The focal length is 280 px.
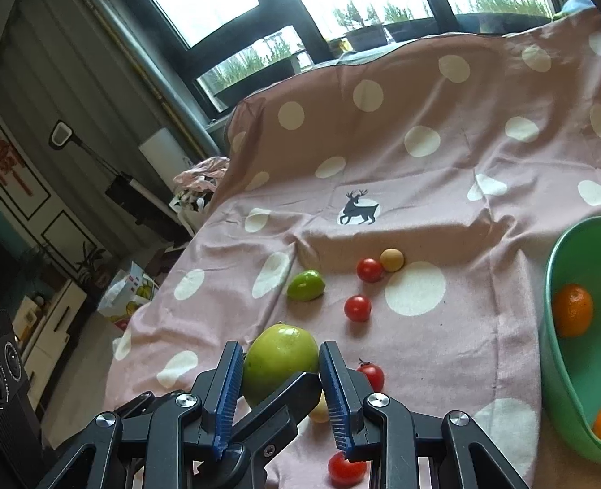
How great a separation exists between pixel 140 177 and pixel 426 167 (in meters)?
1.49

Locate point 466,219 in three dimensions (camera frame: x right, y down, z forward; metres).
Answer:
(0.180, -0.032, 0.262)

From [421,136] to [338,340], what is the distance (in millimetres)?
376

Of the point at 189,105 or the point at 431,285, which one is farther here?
the point at 189,105

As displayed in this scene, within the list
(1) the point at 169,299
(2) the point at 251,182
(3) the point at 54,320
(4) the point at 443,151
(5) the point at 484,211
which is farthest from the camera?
(3) the point at 54,320

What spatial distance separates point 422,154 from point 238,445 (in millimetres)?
471

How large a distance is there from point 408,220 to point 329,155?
0.29 m

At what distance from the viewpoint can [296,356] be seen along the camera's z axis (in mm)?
108

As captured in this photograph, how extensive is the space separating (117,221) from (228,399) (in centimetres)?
218.8

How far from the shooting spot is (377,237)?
0.32 metres

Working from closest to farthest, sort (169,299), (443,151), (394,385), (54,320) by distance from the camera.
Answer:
(394,385) < (443,151) < (169,299) < (54,320)

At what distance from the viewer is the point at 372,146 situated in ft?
1.64

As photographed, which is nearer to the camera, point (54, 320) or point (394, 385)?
point (394, 385)

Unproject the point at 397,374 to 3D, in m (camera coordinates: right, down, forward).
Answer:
(0.086, 0.110, 0.211)

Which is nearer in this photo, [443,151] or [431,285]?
[431,285]

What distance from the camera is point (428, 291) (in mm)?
260

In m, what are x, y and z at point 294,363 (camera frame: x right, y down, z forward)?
(-0.002, 0.049, 0.106)

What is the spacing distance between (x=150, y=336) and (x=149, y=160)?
0.94 m

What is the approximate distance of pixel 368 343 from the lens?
0.815 ft

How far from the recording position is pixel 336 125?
1.817 feet

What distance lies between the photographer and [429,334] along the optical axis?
22.6 centimetres

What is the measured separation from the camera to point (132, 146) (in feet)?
4.08

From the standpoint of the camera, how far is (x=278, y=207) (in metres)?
0.52
